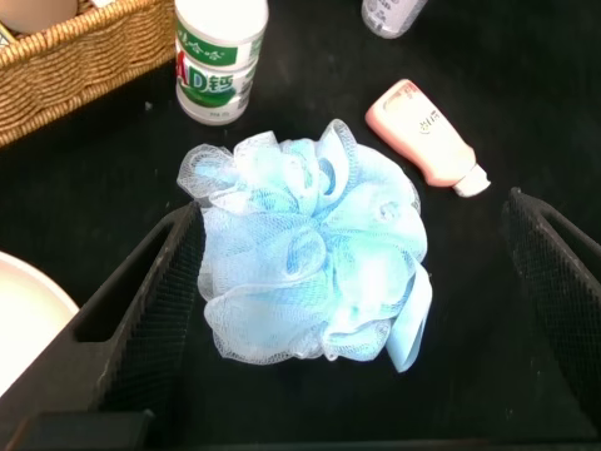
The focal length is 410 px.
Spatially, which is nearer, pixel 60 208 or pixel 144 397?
pixel 144 397

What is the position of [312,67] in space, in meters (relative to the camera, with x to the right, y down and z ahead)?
(0.011, -0.136, 0.345)

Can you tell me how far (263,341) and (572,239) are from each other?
0.14 m

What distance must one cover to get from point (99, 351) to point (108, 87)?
0.26 m

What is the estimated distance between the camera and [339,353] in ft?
0.69

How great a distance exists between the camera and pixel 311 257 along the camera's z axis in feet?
0.63

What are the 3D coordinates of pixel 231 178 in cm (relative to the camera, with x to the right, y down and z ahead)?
(-3.5, -2.4, 21.0)

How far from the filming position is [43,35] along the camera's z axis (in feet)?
0.71

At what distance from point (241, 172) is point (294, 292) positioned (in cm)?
6.8

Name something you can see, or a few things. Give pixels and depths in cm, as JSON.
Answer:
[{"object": "pouf", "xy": [309, 257], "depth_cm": 19.1}]

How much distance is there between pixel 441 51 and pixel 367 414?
0.34m

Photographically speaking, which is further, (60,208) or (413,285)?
(60,208)

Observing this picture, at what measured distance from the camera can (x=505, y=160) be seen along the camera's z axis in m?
0.37

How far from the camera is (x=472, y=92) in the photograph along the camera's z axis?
1.282ft

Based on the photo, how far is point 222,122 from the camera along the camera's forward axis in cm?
29.8

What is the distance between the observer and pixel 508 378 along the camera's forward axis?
0.30 m

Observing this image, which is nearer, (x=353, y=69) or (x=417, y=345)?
(x=417, y=345)

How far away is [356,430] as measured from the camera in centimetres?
26.0
